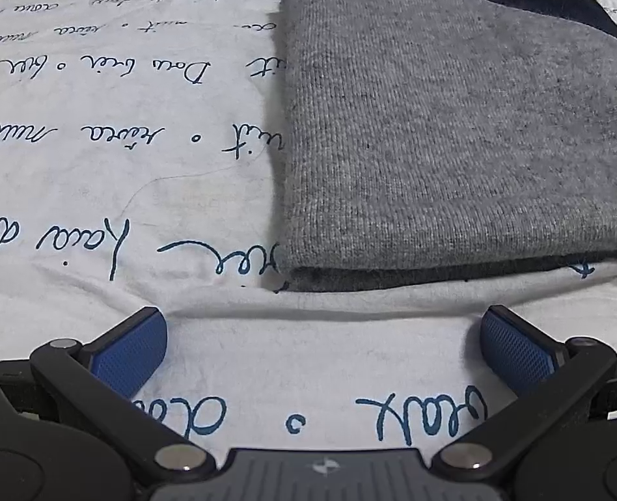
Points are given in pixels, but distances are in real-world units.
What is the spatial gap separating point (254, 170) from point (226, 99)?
5.7 cm

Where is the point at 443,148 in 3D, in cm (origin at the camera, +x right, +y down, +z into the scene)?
(4.9, -3.7, 16.9)

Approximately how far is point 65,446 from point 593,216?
156 millimetres

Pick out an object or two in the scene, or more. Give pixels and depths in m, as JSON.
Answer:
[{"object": "folded grey sweater", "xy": [460, 128], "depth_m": 0.177}, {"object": "script-printed bedsheet", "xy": [3, 154], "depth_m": 0.193}]

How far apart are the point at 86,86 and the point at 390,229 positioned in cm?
18.8

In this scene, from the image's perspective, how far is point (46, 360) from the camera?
8.7 cm

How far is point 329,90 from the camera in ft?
0.581

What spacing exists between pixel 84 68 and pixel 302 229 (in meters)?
0.190

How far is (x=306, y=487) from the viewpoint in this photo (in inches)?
2.28

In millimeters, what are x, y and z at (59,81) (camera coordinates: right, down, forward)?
(-141, -91, 236)

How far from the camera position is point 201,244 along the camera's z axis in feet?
0.531

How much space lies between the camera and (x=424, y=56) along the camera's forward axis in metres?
0.200

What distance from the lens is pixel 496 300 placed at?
145mm

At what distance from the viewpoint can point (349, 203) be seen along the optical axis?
146 mm

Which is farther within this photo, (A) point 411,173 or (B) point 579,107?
(B) point 579,107

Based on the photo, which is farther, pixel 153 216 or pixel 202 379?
pixel 153 216

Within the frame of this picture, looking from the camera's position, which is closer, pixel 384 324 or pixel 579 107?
pixel 384 324

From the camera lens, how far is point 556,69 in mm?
191
